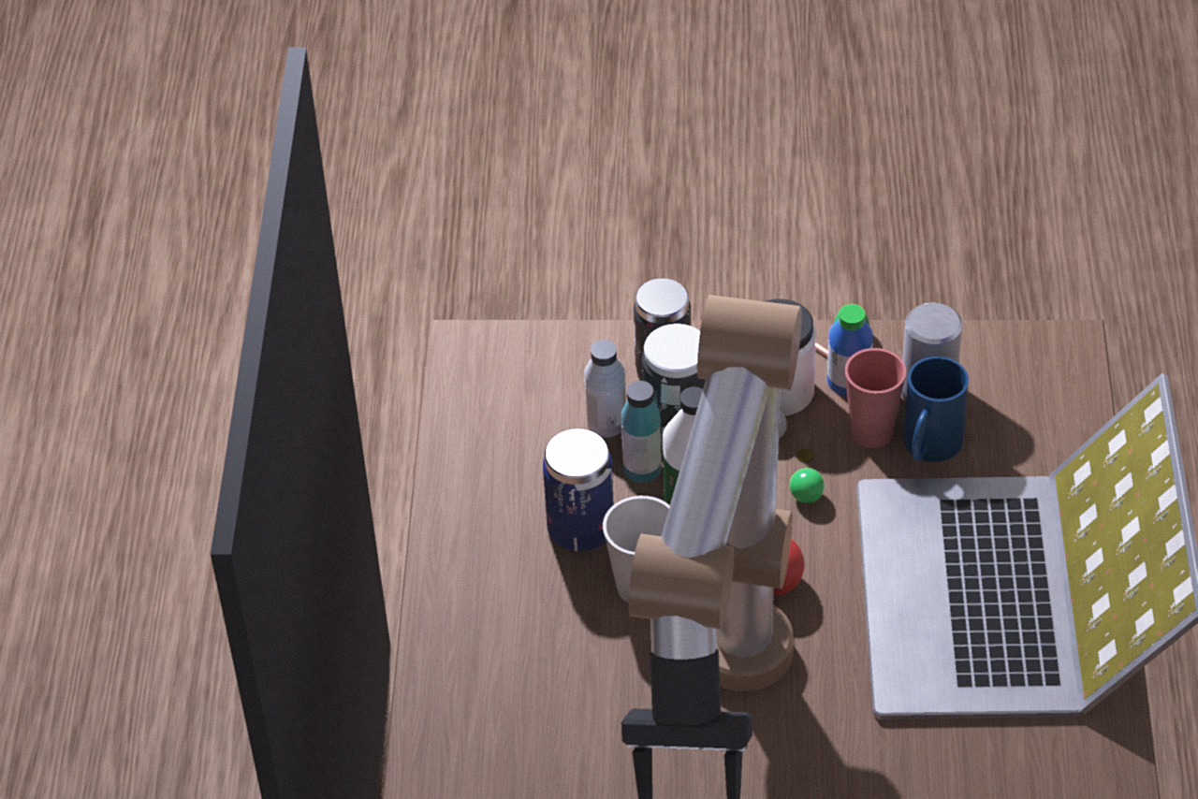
| the ball near (807,486) distance from lens | 3.3 m |
| the bottle near (641,433) distance from lens | 3.3 m |
| point (635,213) distance from lens | 4.6 m |
| point (560,312) distance from lens | 4.5 m |
| point (948,451) distance from lens | 3.3 m |
